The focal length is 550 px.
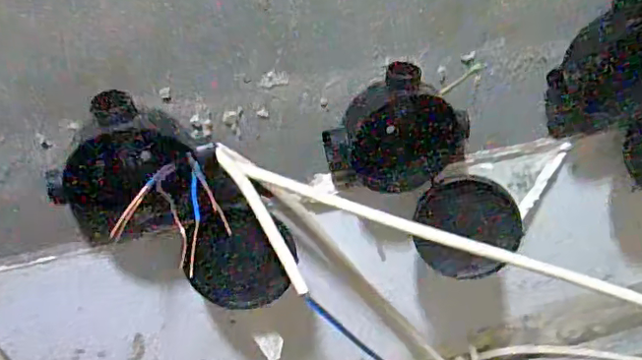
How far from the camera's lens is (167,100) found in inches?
14.36

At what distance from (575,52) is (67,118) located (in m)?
0.369

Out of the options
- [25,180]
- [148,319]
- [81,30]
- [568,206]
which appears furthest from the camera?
[568,206]

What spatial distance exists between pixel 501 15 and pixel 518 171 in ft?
0.500

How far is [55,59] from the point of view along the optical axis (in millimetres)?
332

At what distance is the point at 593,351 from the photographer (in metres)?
0.661

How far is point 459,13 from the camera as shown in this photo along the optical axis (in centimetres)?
38.6

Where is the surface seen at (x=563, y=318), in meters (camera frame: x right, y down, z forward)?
(0.288, 0.164, 0.656)

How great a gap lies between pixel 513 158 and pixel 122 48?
0.334 meters

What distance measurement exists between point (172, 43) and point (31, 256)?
0.643 ft

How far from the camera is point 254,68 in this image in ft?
1.218

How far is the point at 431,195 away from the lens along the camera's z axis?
17.31 inches

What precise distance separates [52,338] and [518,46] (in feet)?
1.442

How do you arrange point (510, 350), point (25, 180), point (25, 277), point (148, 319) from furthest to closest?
point (510, 350) > point (148, 319) > point (25, 277) > point (25, 180)

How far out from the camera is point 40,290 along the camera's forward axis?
427mm

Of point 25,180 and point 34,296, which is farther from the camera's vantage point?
point 34,296

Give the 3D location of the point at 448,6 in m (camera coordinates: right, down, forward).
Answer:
(0.087, -0.119, 0.379)

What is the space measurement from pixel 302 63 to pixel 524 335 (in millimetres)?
445

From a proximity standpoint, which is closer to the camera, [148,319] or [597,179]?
[148,319]

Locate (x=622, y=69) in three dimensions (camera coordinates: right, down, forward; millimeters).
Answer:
(238, -87, 436)

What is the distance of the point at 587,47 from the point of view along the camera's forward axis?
16.69 inches

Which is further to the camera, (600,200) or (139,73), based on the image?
(600,200)

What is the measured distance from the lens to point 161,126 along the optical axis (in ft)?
1.215
